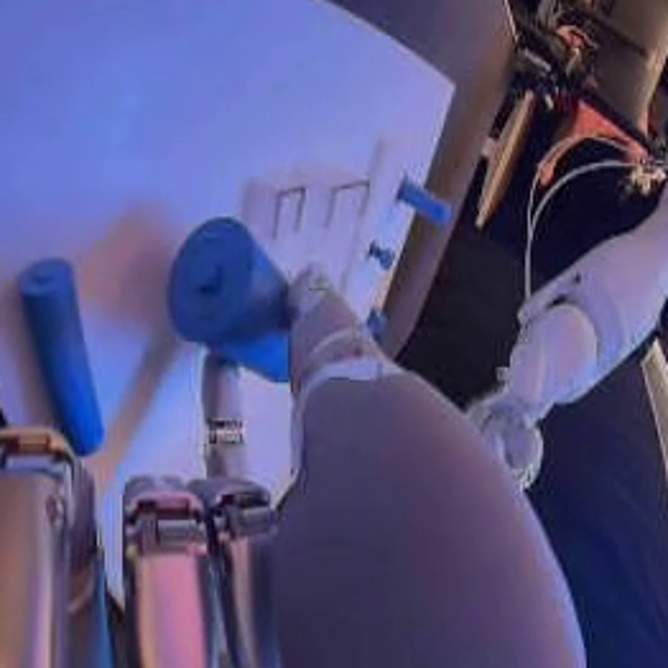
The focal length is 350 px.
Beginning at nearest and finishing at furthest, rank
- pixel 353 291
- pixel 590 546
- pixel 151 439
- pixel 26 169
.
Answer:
pixel 26 169
pixel 151 439
pixel 353 291
pixel 590 546

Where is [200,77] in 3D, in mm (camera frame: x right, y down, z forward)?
(-40, -67, 96)

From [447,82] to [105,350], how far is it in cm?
33.4

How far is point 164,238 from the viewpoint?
110 millimetres

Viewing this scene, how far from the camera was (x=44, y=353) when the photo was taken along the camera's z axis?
0.07 m

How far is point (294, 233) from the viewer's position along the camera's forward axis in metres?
0.16

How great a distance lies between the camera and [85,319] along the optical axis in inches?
3.59

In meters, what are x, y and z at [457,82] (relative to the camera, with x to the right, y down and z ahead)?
(0.130, -0.218, 0.331)

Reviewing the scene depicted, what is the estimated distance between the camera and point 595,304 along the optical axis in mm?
348

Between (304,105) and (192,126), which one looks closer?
(192,126)

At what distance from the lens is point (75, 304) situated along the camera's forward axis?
0.07 meters

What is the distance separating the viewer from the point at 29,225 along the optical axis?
0.07 meters

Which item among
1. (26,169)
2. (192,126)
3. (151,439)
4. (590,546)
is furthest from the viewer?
(590,546)

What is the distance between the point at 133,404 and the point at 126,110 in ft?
0.29

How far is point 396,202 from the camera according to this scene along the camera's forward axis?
11.66 inches

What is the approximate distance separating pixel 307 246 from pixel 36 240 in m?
0.12

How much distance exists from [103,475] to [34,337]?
0.07 metres

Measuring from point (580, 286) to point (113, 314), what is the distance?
0.46 metres

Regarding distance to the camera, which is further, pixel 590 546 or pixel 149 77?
pixel 590 546

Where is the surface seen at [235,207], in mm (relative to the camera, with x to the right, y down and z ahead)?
(-39, -43, 136)

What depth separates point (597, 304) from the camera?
346 mm

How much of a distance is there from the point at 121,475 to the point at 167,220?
0.300 ft

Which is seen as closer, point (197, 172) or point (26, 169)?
point (26, 169)
